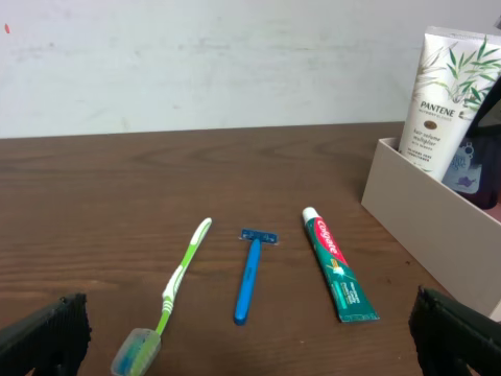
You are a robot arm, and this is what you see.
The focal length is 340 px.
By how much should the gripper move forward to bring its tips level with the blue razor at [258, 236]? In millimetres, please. 234
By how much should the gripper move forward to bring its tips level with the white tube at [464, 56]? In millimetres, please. 243
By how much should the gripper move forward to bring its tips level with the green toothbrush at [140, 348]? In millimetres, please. 99
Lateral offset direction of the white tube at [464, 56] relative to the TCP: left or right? right
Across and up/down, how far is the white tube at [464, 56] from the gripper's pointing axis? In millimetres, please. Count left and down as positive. [-193, -46]
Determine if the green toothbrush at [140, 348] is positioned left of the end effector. yes
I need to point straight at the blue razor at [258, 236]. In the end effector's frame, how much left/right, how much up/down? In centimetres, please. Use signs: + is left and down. [-1.5, 13.4]
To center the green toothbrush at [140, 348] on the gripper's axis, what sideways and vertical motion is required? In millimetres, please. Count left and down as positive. [75, 141]
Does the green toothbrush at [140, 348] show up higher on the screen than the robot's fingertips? no
